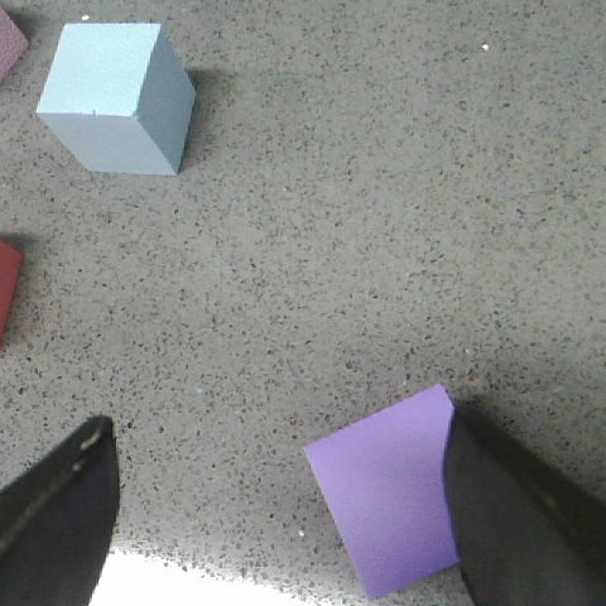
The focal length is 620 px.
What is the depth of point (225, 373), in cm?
32.9
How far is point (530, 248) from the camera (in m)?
0.321
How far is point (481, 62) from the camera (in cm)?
36.6
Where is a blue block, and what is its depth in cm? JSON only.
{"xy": [116, 100], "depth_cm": 32.4}
